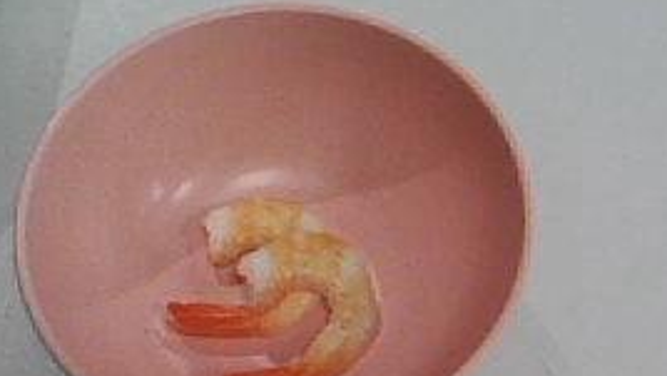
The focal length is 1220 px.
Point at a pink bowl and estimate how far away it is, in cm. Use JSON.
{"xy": [329, 110], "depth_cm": 36.8}
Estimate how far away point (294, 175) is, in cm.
37.8
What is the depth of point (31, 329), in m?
0.369
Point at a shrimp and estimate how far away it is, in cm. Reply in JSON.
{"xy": [319, 265], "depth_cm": 35.7}
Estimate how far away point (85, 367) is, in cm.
31.2
